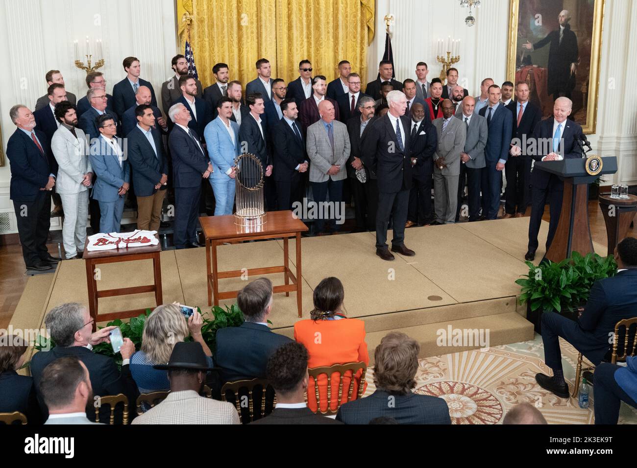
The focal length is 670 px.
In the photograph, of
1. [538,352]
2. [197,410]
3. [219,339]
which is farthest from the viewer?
[538,352]

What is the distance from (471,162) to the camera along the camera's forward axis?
29.5 ft

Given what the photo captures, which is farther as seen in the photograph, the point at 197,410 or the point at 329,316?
the point at 329,316

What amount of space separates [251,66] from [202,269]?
3.86 meters

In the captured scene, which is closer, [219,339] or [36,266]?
[219,339]

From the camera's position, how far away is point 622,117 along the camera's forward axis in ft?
38.2

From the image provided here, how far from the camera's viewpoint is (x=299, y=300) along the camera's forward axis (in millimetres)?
5723

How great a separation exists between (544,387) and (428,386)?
0.86 metres

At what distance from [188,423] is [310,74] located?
7161 mm

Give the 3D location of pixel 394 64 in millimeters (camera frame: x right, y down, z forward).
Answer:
(1148, -2568, 10164)

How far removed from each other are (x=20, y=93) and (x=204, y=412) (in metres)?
6.72

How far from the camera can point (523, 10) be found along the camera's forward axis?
10719mm

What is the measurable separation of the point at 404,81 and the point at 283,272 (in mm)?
4115

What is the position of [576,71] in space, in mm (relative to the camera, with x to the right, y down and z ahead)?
(4361, -2754, 11328)

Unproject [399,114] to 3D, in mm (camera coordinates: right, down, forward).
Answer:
(838, -1237, 6922)

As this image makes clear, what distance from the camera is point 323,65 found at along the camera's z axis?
32.7 feet

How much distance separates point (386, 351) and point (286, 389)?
56cm

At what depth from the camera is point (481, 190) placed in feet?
30.9

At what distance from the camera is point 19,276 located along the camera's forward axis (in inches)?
293

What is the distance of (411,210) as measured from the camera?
9000 mm

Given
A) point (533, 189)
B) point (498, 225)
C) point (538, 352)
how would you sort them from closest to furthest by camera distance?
point (538, 352)
point (533, 189)
point (498, 225)

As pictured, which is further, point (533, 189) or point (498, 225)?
point (498, 225)

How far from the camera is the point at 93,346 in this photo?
4.57m
